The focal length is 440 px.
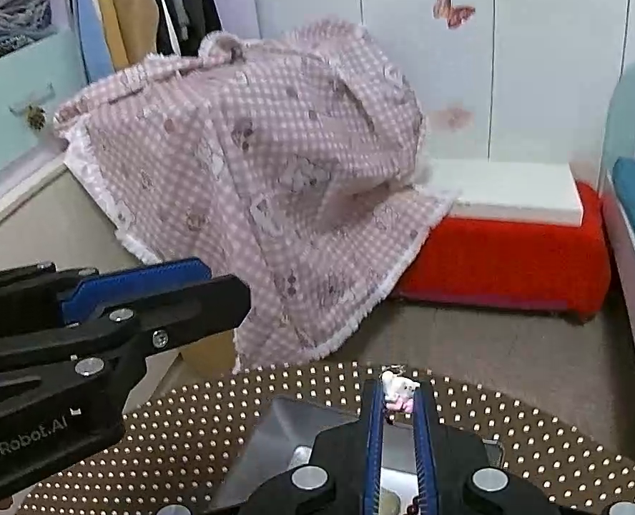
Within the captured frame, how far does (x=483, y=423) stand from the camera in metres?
0.28

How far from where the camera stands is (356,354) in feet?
4.17

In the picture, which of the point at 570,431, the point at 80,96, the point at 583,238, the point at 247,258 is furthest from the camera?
the point at 583,238

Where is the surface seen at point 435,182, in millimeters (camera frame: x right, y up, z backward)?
(339, 222, -1240)

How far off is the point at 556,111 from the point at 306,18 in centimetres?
83.0

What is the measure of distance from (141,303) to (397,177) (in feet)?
3.54

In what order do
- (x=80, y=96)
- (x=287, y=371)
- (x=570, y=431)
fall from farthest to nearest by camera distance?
(x=80, y=96) → (x=287, y=371) → (x=570, y=431)

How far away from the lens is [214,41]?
3.425ft

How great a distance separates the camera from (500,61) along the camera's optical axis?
3.713 feet

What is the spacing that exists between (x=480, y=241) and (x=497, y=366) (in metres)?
0.36

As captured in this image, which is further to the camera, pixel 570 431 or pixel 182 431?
pixel 182 431

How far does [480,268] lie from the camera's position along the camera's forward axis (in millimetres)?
1166

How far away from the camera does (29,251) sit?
802 mm

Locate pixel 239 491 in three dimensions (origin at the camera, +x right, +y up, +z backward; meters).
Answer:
(-0.047, -0.127, -0.217)

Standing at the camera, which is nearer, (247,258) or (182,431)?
(182,431)

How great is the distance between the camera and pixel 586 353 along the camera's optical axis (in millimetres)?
1082

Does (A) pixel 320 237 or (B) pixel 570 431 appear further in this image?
(A) pixel 320 237

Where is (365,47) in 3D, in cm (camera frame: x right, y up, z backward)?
(10.6, 54.3, -104.4)

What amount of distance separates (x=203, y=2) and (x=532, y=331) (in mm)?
1428

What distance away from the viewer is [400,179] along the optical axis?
1160 mm

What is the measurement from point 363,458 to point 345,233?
3.464 ft

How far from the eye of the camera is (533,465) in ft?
0.81

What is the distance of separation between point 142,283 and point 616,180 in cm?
131.9
